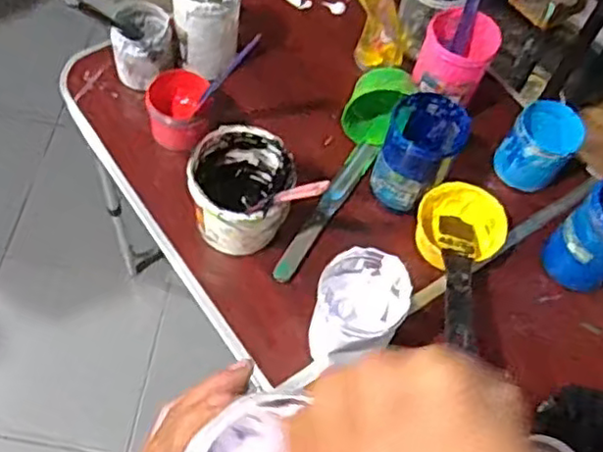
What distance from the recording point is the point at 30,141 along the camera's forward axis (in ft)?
5.639

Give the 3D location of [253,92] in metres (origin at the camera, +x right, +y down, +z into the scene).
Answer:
(-0.070, -0.192, 0.962)

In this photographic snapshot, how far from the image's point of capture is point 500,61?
131.3 centimetres

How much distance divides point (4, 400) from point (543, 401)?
1.088 meters

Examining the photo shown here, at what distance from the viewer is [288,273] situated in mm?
870

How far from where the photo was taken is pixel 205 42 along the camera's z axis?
3.013ft

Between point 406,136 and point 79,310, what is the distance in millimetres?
902

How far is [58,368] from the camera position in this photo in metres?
1.429

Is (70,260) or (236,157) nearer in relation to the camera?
(236,157)

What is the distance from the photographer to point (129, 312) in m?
1.493

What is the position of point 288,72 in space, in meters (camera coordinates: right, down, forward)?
(-0.019, -0.223, 0.970)

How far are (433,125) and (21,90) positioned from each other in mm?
1254

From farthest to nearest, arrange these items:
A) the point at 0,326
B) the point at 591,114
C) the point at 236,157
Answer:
the point at 591,114 > the point at 0,326 > the point at 236,157

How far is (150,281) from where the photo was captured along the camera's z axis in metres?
1.510

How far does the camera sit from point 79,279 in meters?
1.447

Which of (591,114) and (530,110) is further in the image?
(591,114)

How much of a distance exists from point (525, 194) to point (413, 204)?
0.565ft

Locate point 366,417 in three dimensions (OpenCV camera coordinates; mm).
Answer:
(20, 60, 209)

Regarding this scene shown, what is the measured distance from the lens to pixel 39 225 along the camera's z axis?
4.871ft

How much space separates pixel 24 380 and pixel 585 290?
1121 mm

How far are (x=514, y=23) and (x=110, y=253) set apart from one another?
94.7 cm

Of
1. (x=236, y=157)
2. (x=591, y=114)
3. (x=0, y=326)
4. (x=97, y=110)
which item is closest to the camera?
(x=236, y=157)

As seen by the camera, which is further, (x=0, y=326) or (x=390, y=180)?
(x=0, y=326)
